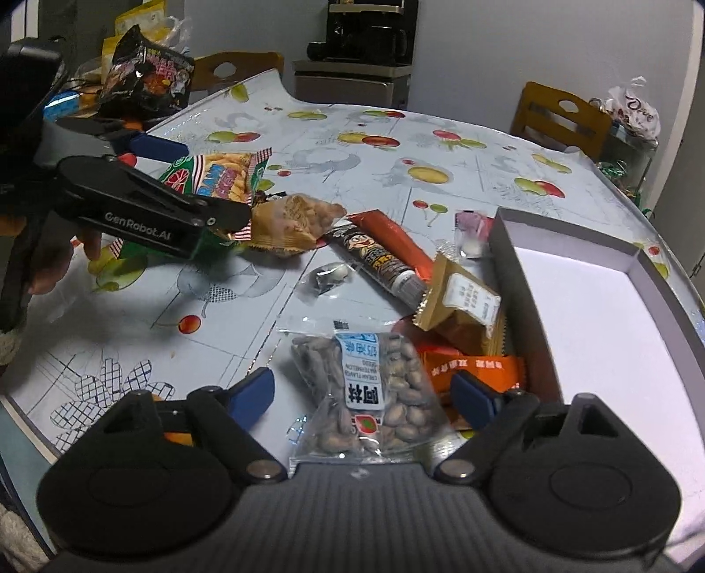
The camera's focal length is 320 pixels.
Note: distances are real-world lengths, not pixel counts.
Q: Give an estimate of the distance between point <232, 374> and point <249, 331>.
A: 34 mm
Q: How far away does point <232, 374> sit from the point where this was shot?
A: 182 mm
Q: Give me the range from the camera to point <517, 329>.
A: 201 mm
Q: Work out how far point <546, 158> is from the camera's viewpoint.
A: 563 mm
Q: How far away does point <558, 243> sit from the point where this was shot?
A: 280 mm
